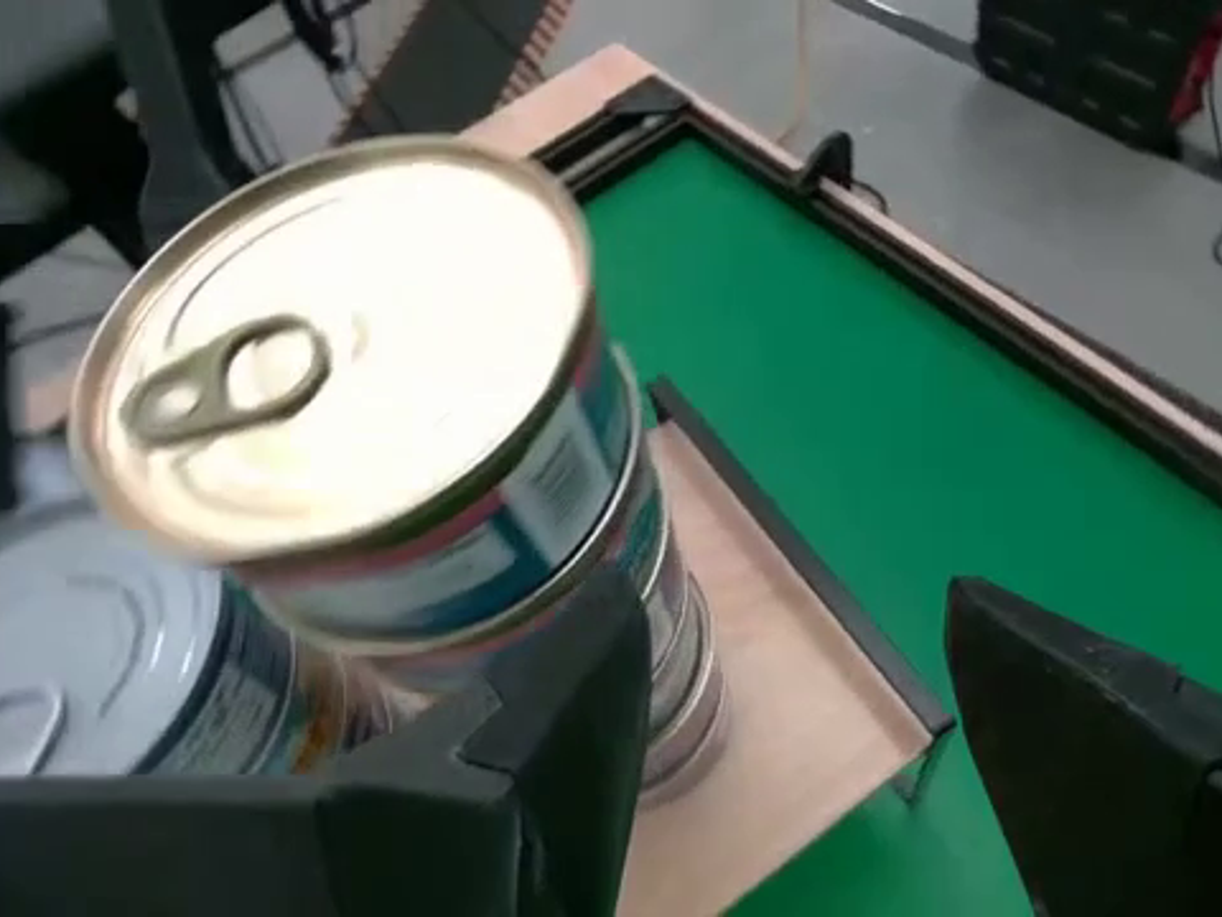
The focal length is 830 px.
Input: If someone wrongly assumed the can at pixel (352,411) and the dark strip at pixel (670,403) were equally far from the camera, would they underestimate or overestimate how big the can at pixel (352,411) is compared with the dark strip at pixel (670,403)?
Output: overestimate
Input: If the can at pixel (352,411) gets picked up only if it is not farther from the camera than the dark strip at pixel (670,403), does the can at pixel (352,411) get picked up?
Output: yes
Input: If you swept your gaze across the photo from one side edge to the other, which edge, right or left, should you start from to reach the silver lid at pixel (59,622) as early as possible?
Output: left
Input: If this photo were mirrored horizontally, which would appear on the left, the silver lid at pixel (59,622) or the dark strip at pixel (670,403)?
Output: the dark strip
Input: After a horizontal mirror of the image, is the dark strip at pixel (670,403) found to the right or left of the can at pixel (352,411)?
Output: left
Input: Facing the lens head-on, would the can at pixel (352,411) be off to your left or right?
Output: right
